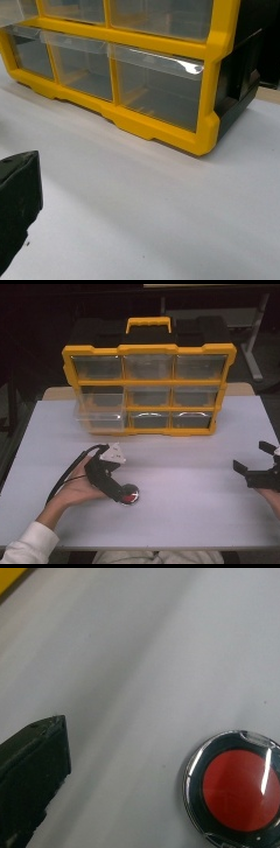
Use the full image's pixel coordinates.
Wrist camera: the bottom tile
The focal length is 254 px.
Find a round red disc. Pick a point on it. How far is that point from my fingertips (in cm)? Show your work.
Where the fingertips would meet: pixel (192, 724), depth: about 11.4 cm
Round red disc: pixel (243, 790), depth: about 13.0 cm
Forward = object depth - fingertip depth = 13.0 - 11.4 = 1.6 cm
Right of the fingertips: about 2.8 cm
Down from the fingertips: about 3.5 cm
Straight-line distance = sqrt(forward^2 + right^2 + down^2) = sqrt(1.6^2 + 2.8^2 + 3.5^2) = 4.8 cm
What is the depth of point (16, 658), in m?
0.173
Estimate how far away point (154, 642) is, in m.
0.177
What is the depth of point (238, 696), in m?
0.160
